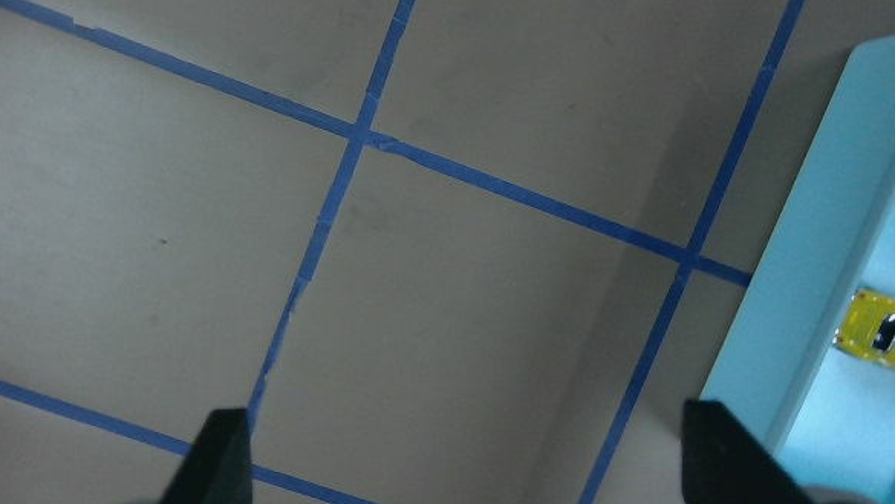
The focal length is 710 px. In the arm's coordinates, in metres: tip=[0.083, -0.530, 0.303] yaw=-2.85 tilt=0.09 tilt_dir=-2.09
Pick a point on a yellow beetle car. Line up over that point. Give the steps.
Yellow beetle car: pixel (866, 334)
Where the gripper would land: (399, 226)
Gap right in the image ≈ 0.307 m
Gap up in the image ≈ -0.079 m
Image right, in the arm's axes = (cos(yaw), sin(yaw)) = (cos(-2.85), sin(-2.85)) = (-0.958, -0.287)
Image up, in the arm's axes = (-sin(yaw), cos(yaw)) = (0.287, -0.958)
Move = gap right * image right + gap up * image up = 0.307 * (-0.958, -0.287) + (-0.079) * (0.287, -0.958) = (-0.317, -0.012) m
Target = tip + move = (0.083, -0.530) + (-0.317, -0.012) = (-0.234, -0.542) m
Length of the move = sqrt((-0.317)^2 + (-0.012)^2) = 0.317 m
Lined up before moving (within 0.02 m)? 0.317 >= 0.02, so no
